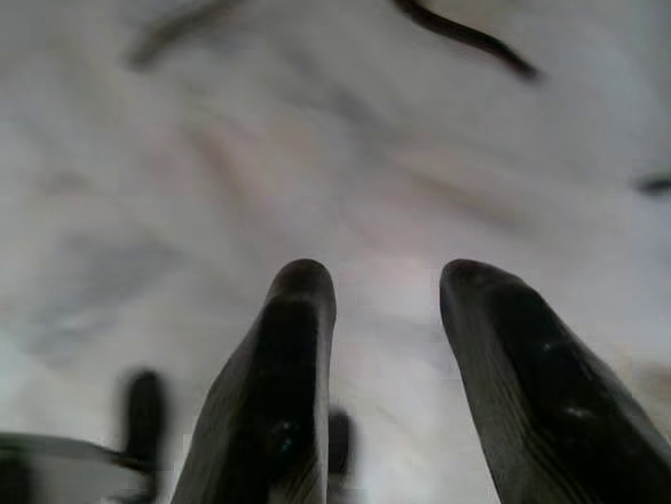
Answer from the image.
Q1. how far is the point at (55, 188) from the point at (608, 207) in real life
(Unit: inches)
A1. 38.0 inches.

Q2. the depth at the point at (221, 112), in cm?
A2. 82.1 centimeters.

